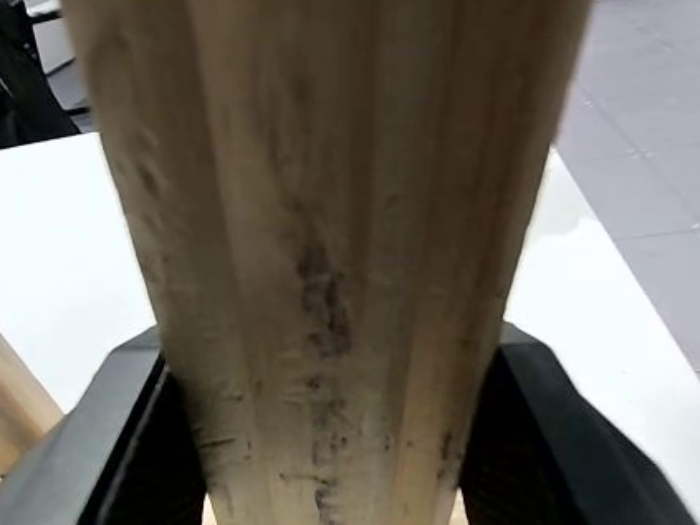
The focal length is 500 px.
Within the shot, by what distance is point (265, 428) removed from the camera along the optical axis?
66mm

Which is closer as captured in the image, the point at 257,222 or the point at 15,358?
the point at 257,222

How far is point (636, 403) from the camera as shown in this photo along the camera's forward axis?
0.738ft

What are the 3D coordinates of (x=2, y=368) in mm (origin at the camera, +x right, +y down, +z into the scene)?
(-150, 46, 206)

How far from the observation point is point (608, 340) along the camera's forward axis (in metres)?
0.26

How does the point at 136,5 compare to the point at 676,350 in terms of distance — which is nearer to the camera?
the point at 136,5

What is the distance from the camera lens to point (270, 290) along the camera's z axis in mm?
56

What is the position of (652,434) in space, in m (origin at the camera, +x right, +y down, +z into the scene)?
(0.124, 0.071, 0.212)

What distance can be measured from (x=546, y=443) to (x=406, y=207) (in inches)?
1.24

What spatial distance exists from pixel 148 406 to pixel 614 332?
25.5cm

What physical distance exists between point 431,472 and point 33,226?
0.55 m

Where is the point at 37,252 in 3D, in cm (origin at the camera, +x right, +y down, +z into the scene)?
(-28.9, -0.9, 44.8)

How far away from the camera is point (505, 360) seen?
6.8 centimetres

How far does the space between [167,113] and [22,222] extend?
565mm

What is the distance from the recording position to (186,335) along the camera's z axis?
0.196ft

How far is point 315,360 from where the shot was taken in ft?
0.20

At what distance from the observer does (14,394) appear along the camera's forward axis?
0.21 meters

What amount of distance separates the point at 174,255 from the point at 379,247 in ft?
0.07

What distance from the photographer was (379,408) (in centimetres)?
6.4

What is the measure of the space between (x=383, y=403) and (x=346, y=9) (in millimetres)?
44

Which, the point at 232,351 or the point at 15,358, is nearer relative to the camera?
the point at 232,351
